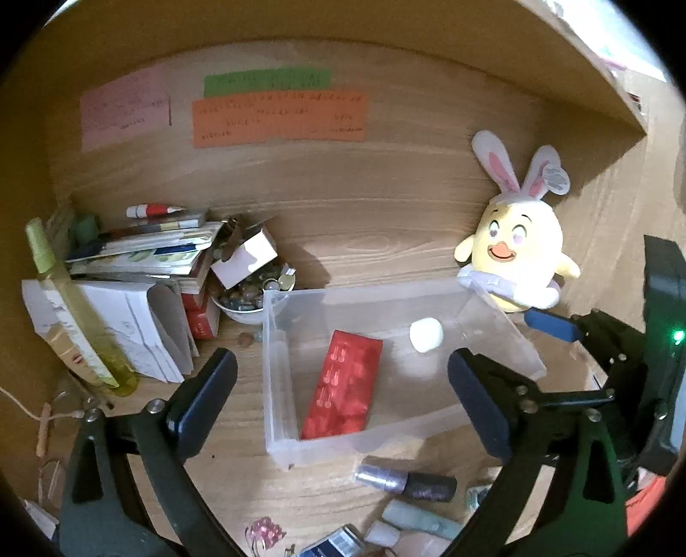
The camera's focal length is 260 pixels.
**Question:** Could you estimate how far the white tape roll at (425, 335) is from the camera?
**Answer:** around 29.3 centimetres

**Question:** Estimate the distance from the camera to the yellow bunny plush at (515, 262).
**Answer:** around 30.7 centimetres

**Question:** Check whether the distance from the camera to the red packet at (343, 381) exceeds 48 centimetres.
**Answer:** no

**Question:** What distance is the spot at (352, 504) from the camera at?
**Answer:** around 16.4 centimetres

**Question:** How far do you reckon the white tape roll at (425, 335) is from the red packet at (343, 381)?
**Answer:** around 11.1 centimetres

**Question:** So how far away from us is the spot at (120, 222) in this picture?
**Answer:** around 26.2 centimetres

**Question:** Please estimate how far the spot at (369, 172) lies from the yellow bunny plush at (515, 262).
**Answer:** around 23.4 centimetres

